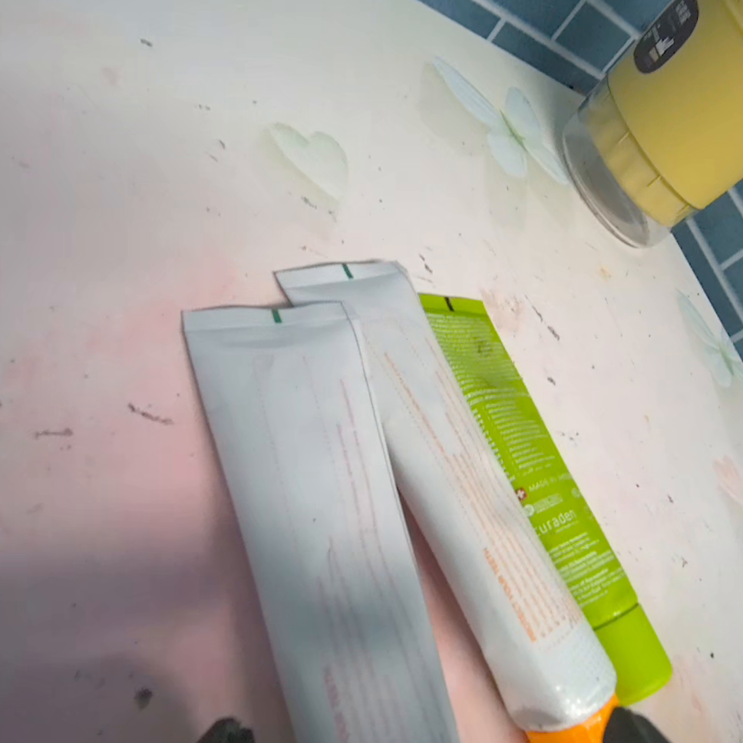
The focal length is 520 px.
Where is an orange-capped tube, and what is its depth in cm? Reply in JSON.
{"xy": [473, 511], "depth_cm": 15.5}
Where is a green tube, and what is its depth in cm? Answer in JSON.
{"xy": [523, 457], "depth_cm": 18.6}
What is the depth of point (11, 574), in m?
0.099
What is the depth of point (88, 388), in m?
0.122
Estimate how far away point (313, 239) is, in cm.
19.0
